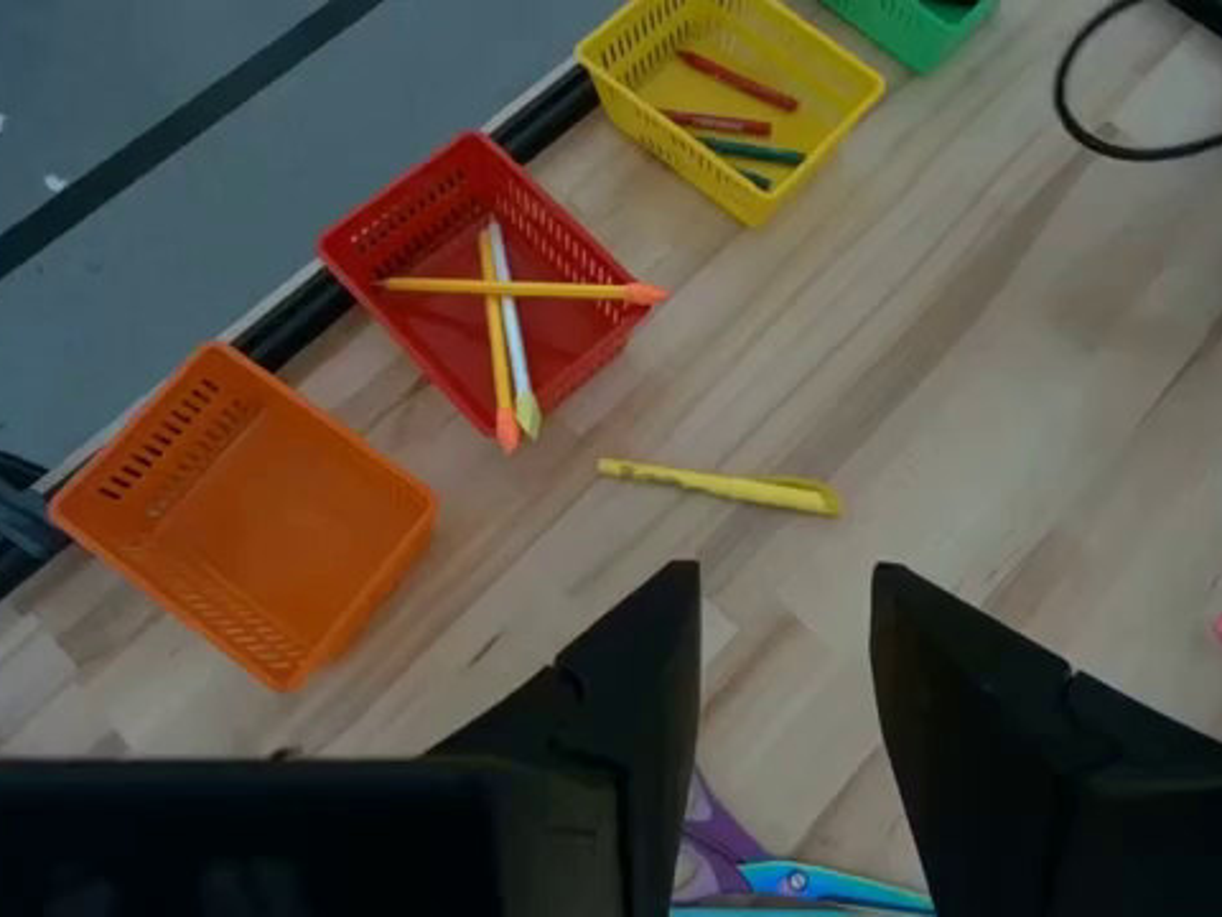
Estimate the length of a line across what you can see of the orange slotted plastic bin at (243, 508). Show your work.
Real span ~ 15.6 cm
Edge pixels: (129, 420), (374, 607)
Apparent span = sqrt((374 - 129)**2 + (607 - 420)**2) = 308 px
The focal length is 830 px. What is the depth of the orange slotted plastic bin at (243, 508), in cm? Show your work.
Depth = focal length * real span / apparent span = 830 * 15.6 / 308 = 42.0 cm
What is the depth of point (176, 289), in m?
1.369
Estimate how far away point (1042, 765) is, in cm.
6.2
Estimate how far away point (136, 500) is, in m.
0.423
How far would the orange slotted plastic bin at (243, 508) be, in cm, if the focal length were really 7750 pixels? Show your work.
Depth = focal length * real span / apparent span = 7750 * 15.6 / 308 = 392.5 cm
